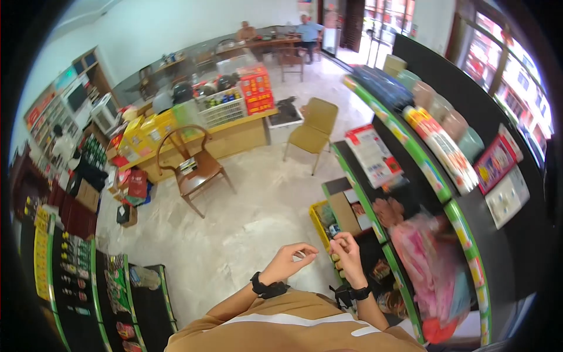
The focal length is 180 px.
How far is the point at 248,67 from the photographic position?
1517mm

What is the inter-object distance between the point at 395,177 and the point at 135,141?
82.91 inches

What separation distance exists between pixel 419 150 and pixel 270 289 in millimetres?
544

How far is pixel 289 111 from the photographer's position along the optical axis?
7.145ft

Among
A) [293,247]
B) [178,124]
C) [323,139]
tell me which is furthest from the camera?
[323,139]

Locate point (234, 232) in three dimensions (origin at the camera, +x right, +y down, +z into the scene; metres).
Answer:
(-0.479, 0.512, 1.657)

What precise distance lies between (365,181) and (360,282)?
21.03 inches

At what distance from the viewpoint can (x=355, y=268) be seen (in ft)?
1.30

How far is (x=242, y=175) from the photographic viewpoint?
1878 millimetres

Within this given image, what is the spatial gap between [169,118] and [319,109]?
1423 millimetres

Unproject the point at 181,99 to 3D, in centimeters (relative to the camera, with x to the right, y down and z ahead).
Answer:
(-90.9, -70.8, 129.1)

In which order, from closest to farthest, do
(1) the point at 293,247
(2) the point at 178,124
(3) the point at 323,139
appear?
(1) the point at 293,247, (2) the point at 178,124, (3) the point at 323,139

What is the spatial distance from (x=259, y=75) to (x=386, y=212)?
1466 millimetres

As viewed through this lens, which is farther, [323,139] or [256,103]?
[323,139]

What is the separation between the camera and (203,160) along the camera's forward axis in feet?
5.40

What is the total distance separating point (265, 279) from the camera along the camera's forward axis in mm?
390

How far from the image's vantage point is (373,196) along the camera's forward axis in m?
0.75

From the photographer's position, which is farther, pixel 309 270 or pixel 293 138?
pixel 293 138

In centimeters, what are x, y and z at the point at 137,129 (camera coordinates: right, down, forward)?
(-135.6, -46.4, 121.5)

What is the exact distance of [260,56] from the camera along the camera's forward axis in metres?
3.27

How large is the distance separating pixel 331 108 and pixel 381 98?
1279 millimetres

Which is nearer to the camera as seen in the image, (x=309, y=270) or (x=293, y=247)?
(x=293, y=247)

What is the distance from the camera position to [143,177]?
164.2 cm
